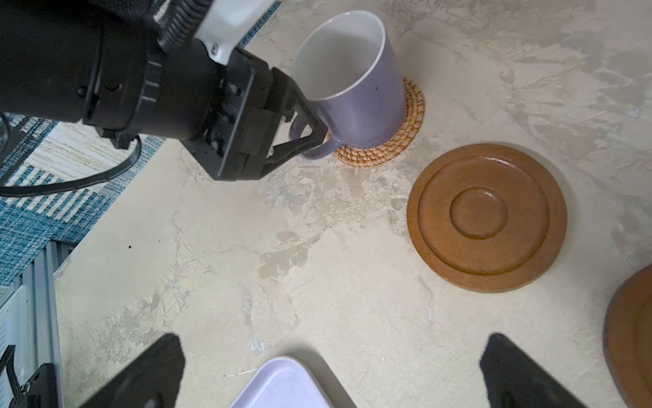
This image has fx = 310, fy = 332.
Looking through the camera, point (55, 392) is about 409 mm away.
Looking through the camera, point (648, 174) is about 203 mm away.
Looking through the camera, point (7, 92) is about 119 mm away.
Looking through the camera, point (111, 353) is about 391 mm away.
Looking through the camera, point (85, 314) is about 441 mm away.
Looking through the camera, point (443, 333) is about 232 mm away.
